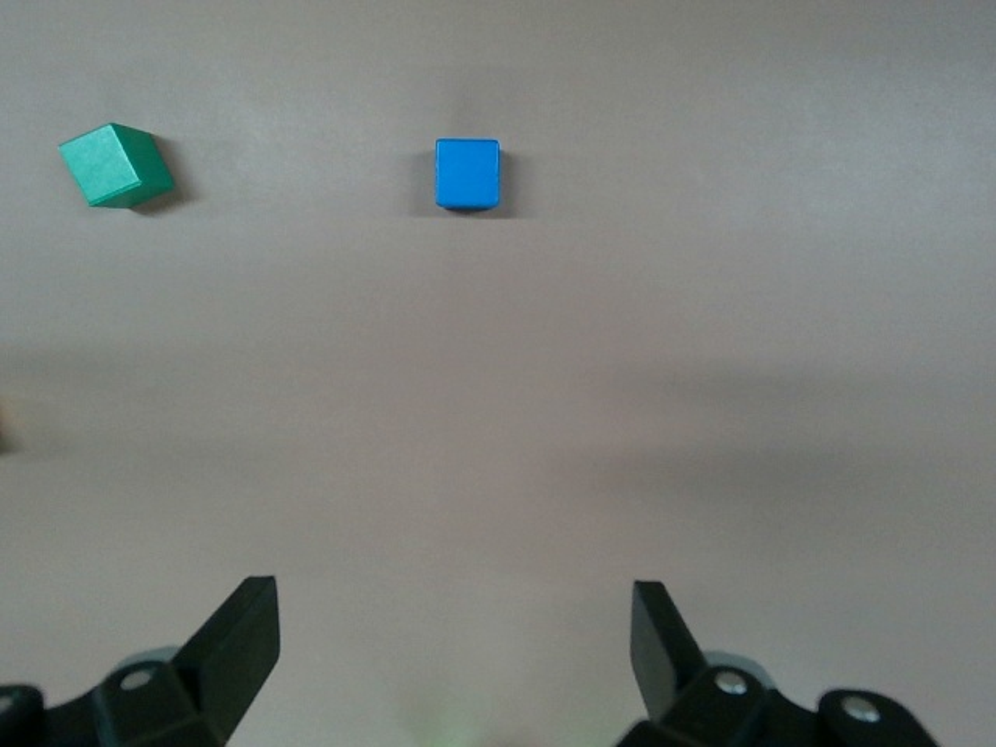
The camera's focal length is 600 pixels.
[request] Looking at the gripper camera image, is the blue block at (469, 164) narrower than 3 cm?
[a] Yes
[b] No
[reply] b
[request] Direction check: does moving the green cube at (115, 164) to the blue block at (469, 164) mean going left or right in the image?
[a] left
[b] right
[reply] b
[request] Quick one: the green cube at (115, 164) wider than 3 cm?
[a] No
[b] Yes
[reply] b
